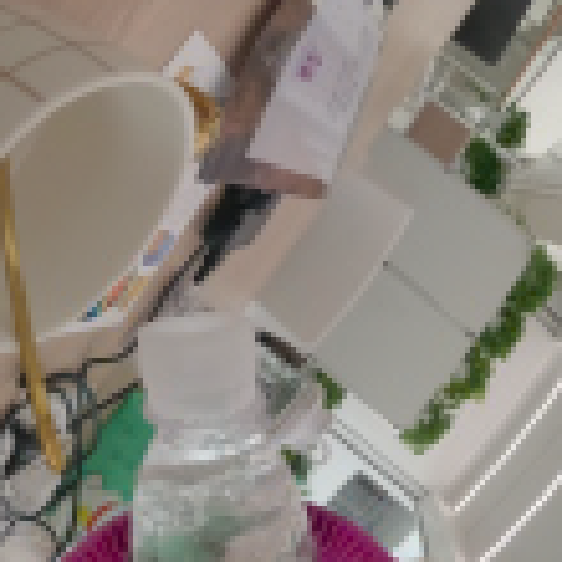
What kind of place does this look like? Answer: It looks like a bright indoor office with a cluttered desk in the foreground.
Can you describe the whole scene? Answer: A clear plastic bottle with a whitish cap stands near the bottom, with something magenta behind it and a large pale open container to the left. Tangled dark cables and a box with a white label lie on a light desk. Grey panels, green plants and bright strip lights fill the background on the right.
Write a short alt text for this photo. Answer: A tilted, blurry view of a cluttered desk with a clear bottle and a pale round container, with greenery along partitions behind.
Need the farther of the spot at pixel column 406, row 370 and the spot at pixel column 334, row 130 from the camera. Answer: I'd go with the spot at pixel column 406, row 370.
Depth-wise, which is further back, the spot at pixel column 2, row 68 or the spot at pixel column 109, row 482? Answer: The spot at pixel column 109, row 482 is farther.
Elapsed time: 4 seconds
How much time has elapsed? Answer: 4 seconds have elapsed.
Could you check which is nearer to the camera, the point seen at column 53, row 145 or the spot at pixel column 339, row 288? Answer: The point seen at column 53, row 145 sits closer.
